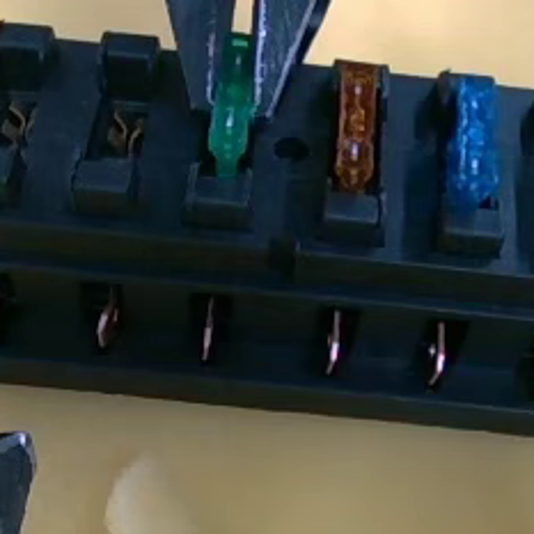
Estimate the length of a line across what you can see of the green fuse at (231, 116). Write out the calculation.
Physical size ≈ 1.9 cm
Opposite edges: (220, 175), (247, 35)
Size in pixels = √((247 − 220)² + (175 − 35)²) = 143 px
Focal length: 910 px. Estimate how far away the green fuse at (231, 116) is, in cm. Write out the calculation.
Depth = focal length × physical size ÷ size in pixels = 910 × 1.9 ÷ 143 = 12.1 cm
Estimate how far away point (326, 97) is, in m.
0.126
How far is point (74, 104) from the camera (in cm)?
12.2
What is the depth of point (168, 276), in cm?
11.7
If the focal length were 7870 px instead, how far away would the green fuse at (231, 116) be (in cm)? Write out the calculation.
Depth = focal length × physical size ÷ size in pixels = 7870 × 1.9 ÷ 143 = 104.6 cm
